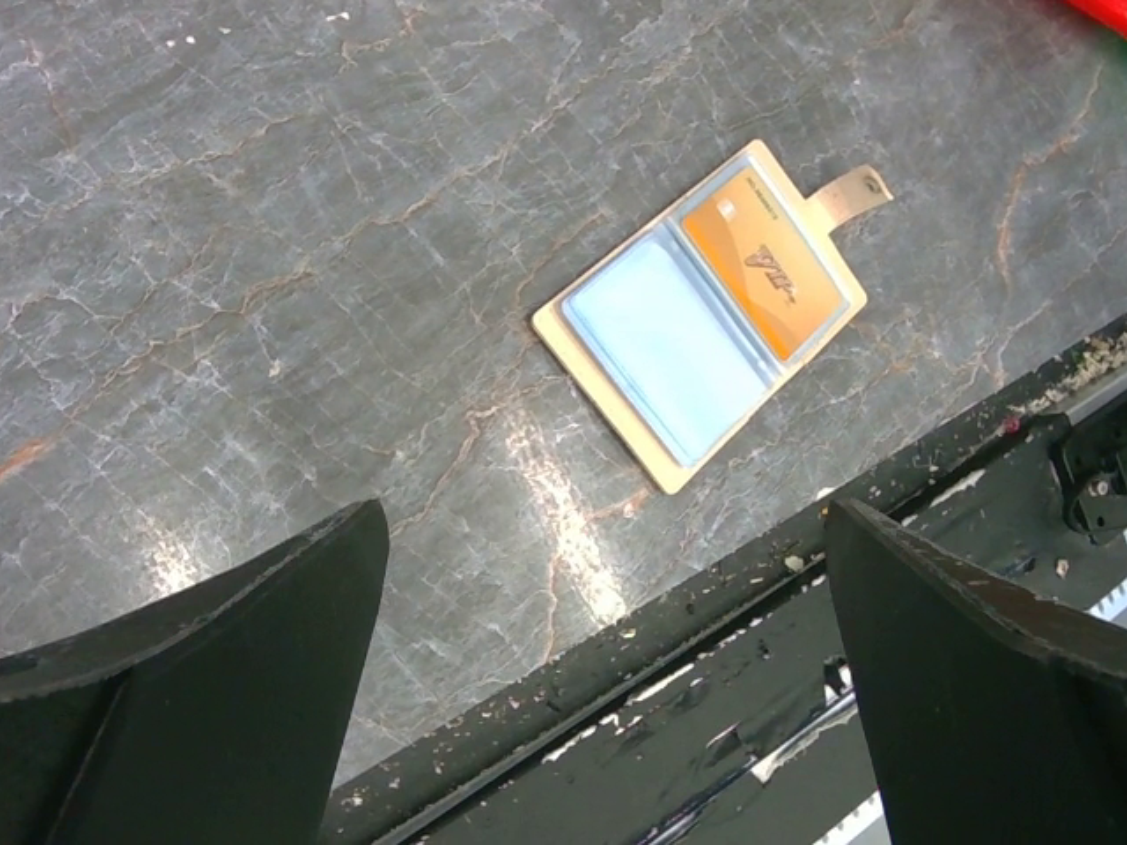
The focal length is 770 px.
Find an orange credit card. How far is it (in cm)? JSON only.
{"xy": [740, 227], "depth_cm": 37.1}
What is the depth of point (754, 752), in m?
0.365
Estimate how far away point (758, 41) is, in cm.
39.3
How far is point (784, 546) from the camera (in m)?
0.389
